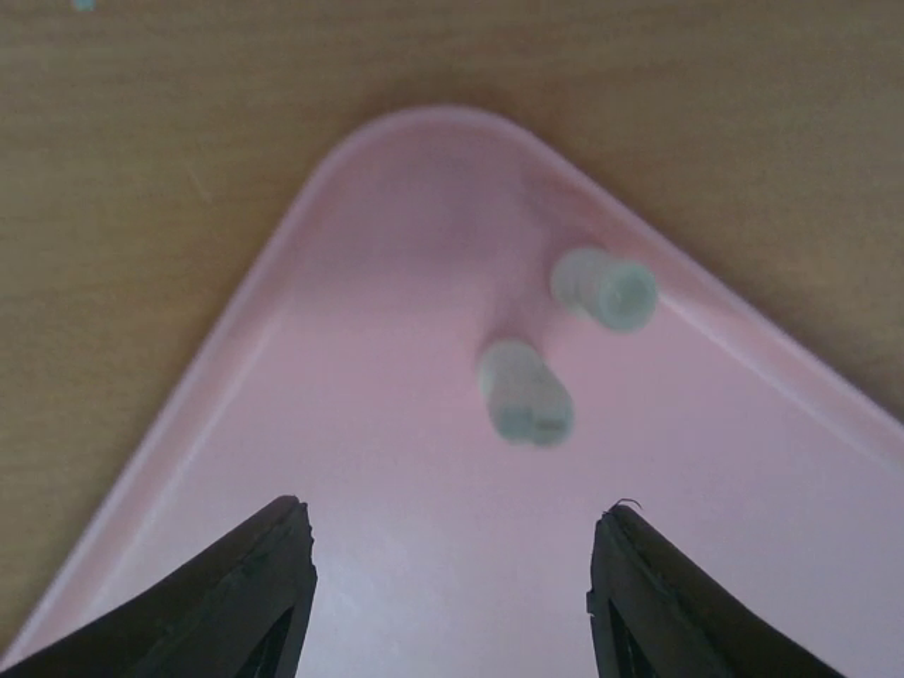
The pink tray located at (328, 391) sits 6cm from the gripper's fingertips.
